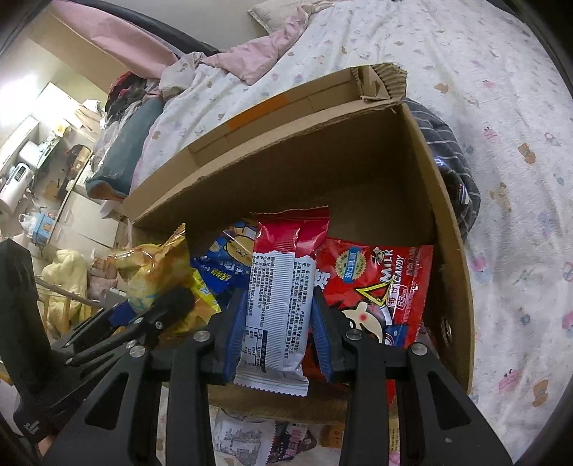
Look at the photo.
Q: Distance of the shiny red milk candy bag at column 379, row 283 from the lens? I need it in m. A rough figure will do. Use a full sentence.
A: The camera is separated from the shiny red milk candy bag at column 379, row 283 by 0.13 m.
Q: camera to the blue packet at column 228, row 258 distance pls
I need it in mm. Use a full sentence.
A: From the lens, the blue packet at column 228, row 258 is about 199 mm away.
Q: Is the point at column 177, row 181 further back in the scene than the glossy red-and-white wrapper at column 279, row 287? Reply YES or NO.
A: YES.
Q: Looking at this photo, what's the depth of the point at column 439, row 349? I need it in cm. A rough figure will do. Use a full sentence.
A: From the viewpoint of this photo, the point at column 439, row 349 is 12 cm away.
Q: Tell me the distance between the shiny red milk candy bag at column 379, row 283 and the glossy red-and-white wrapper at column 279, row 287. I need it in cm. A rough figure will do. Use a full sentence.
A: A straight line from the shiny red milk candy bag at column 379, row 283 to the glossy red-and-white wrapper at column 279, row 287 would be 7 cm long.
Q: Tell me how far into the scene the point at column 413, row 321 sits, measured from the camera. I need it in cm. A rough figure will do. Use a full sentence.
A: From where the picture was taken, the point at column 413, row 321 is about 11 cm away.
